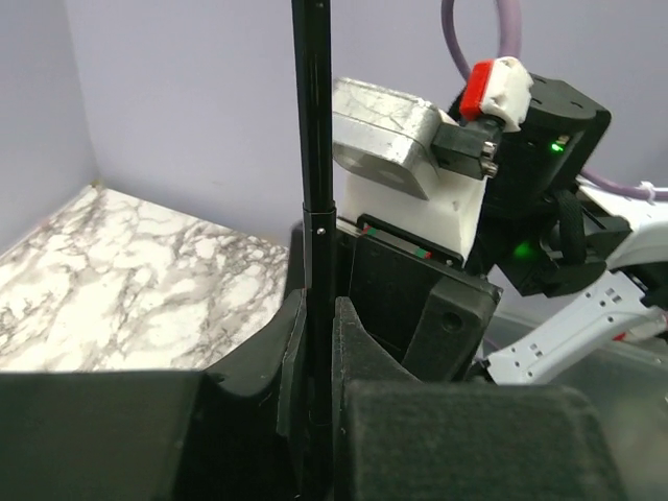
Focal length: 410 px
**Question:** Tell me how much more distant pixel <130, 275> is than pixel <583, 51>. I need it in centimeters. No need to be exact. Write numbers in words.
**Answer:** fifteen centimetres

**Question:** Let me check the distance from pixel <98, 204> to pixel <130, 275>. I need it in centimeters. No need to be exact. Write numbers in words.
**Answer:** twenty centimetres

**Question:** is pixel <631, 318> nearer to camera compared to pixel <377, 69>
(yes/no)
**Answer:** yes

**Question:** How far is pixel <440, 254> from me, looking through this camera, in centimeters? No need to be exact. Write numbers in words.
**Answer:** seventeen centimetres

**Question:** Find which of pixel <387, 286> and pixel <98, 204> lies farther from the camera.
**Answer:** pixel <98, 204>

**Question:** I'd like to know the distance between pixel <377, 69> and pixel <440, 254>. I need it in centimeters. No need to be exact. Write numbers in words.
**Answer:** fifty-two centimetres

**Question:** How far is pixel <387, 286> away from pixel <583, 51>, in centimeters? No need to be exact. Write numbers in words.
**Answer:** fifty-five centimetres

